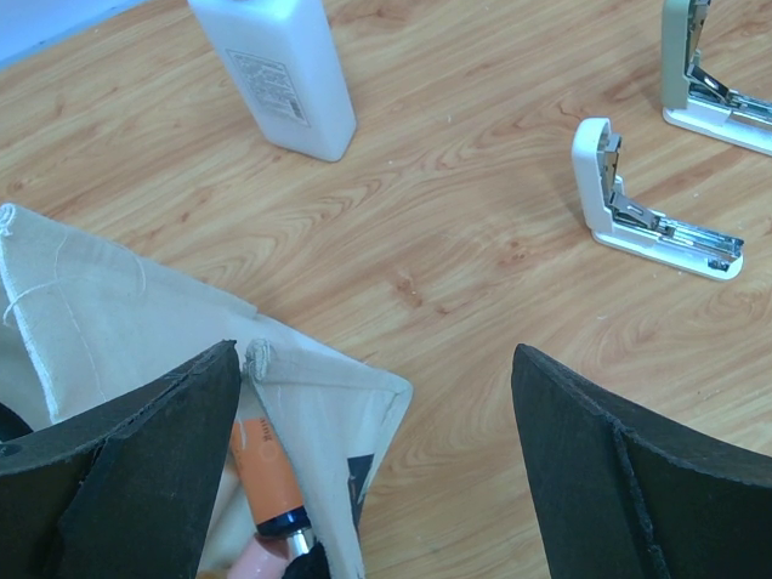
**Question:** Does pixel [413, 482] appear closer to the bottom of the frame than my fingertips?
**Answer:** Yes.

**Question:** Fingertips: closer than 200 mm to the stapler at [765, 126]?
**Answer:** no

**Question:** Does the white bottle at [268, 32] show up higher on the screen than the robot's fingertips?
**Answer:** Yes.

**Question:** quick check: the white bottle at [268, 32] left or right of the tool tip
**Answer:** Pretty sure it's left.

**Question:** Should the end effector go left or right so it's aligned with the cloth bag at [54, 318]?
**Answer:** That's left.

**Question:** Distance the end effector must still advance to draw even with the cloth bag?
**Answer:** Approximately 29 mm.

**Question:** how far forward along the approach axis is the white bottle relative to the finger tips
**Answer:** Approximately 245 mm.

